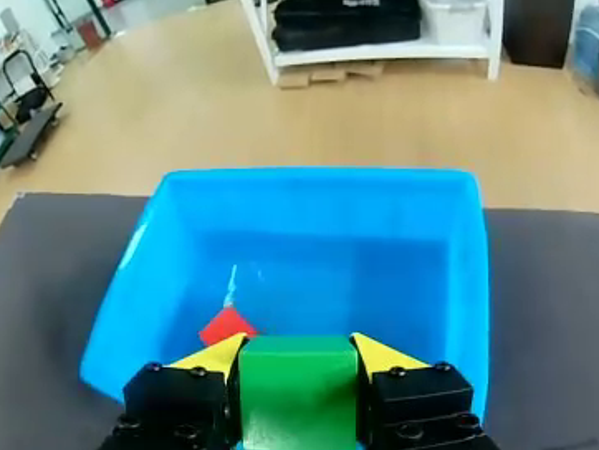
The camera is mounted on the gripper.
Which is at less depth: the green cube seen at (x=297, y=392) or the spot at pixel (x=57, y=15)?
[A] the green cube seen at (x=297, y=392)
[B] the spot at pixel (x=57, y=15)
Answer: A
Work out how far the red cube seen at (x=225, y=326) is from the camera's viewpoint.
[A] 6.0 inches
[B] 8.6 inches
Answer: B
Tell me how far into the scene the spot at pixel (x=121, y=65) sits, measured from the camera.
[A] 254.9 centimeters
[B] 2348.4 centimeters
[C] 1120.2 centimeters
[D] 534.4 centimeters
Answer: A
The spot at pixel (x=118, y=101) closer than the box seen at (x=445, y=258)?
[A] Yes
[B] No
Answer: B
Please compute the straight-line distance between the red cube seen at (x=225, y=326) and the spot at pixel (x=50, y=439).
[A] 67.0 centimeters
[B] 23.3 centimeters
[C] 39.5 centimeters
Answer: B
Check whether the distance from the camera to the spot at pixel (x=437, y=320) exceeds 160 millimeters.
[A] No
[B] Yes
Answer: B
